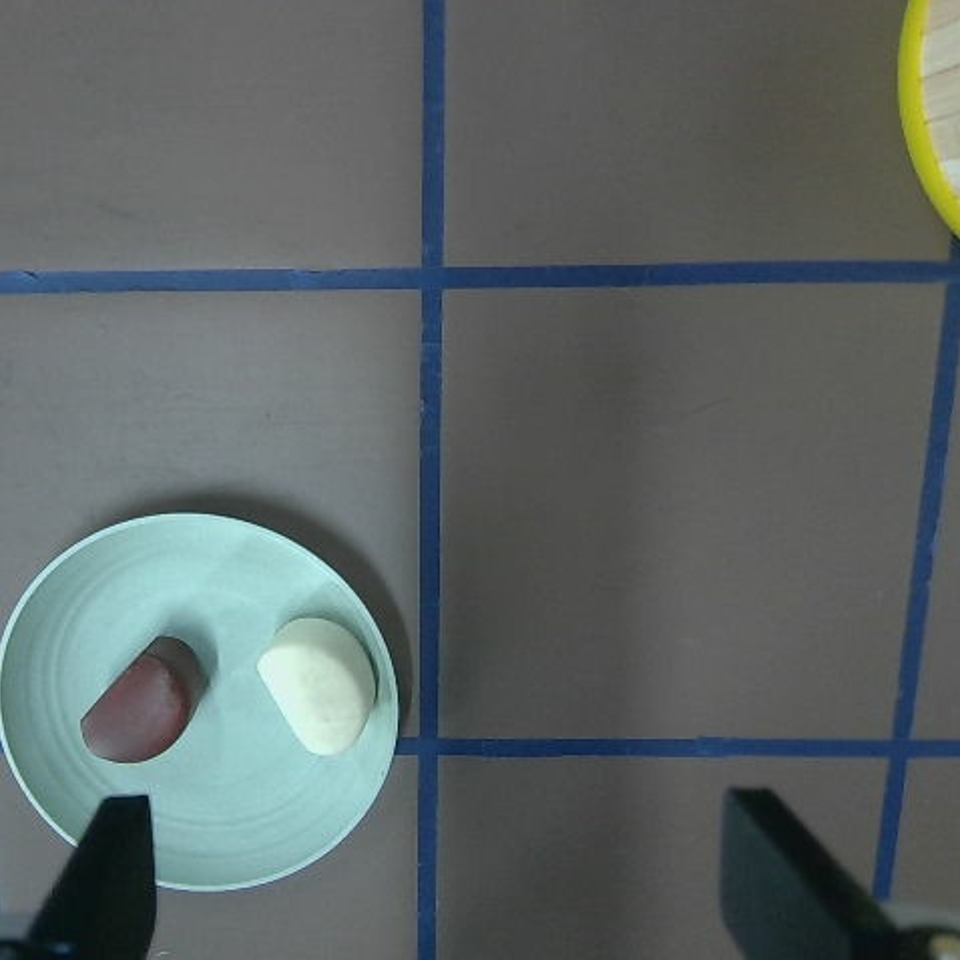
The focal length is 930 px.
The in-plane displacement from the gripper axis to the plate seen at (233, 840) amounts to 8 cm left and 16 cm down.
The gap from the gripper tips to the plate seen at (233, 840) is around 36 cm.
